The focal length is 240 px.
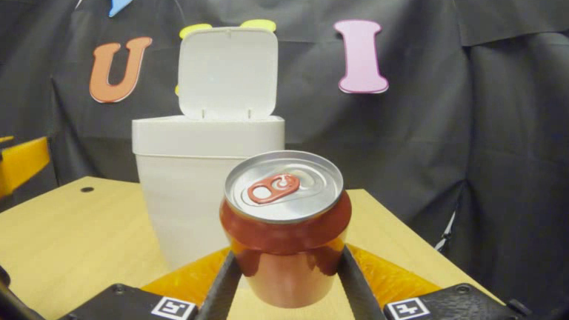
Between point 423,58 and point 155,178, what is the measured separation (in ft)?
2.947

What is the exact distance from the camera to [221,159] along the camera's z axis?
262 mm

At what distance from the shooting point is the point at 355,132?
0.770m

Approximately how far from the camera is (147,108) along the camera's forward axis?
0.757 meters

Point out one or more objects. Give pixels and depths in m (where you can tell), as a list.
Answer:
- pop can [284, 226]: 0.090 m
- garbage bin [208, 182]: 0.268 m
- table [75, 232]

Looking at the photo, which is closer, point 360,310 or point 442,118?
point 360,310

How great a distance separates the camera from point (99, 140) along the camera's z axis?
2.476 feet

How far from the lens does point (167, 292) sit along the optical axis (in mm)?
80

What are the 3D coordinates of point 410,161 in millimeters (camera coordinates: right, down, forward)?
(454, 14, 774)

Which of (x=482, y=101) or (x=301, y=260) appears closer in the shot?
(x=301, y=260)

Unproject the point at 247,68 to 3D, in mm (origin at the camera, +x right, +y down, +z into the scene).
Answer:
(-72, -197, 419)

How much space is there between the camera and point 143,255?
1.228ft

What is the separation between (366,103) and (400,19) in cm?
40.2

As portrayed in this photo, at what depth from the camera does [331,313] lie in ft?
0.883

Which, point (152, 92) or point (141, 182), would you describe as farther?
point (152, 92)

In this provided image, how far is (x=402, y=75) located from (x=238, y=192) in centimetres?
82.0

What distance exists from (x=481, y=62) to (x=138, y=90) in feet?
4.205

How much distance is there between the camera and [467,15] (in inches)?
20.39
